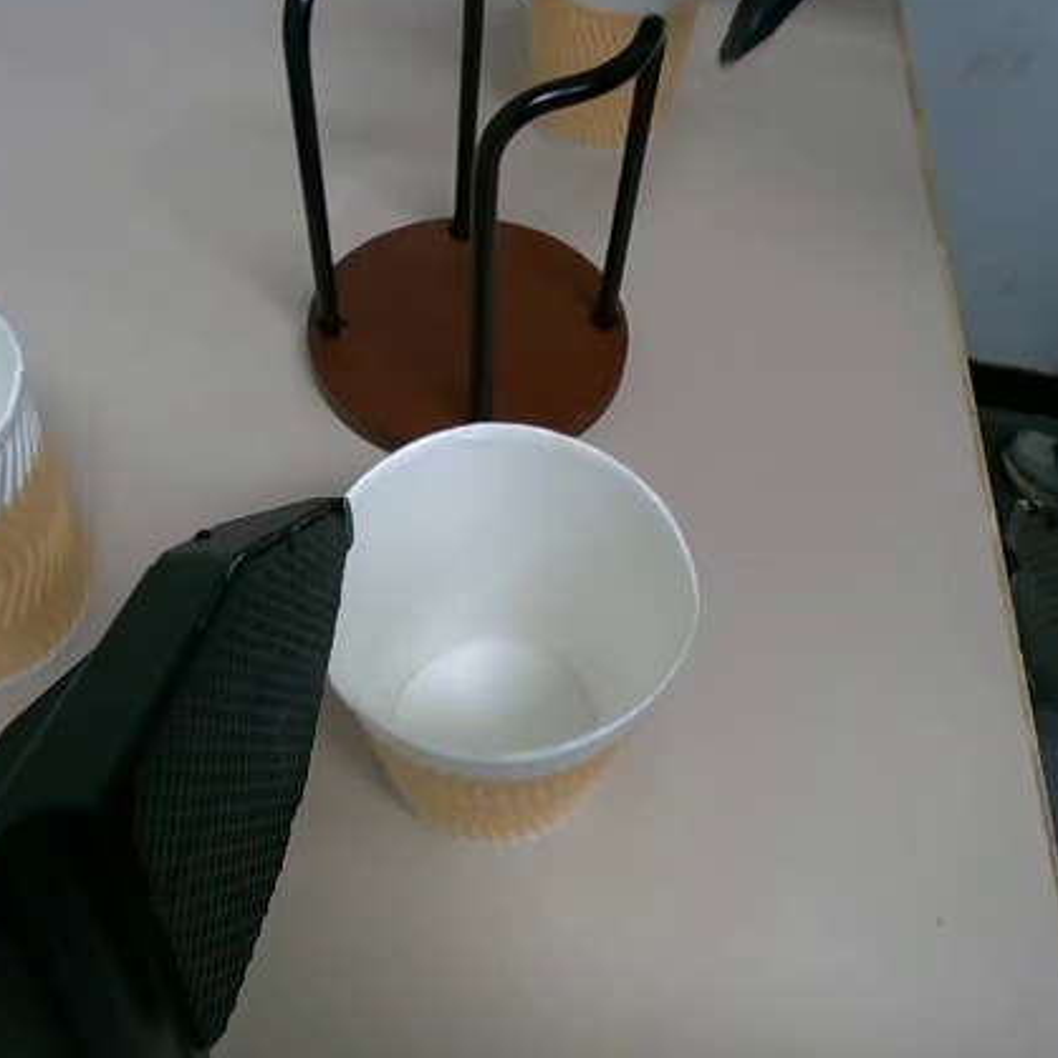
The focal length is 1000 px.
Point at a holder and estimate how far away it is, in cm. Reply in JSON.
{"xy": [435, 337], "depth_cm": 32.7}
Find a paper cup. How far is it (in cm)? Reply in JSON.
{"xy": [518, 579], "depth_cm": 24.1}
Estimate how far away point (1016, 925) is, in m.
0.25
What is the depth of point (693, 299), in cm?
35.8
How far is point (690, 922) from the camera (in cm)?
24.3
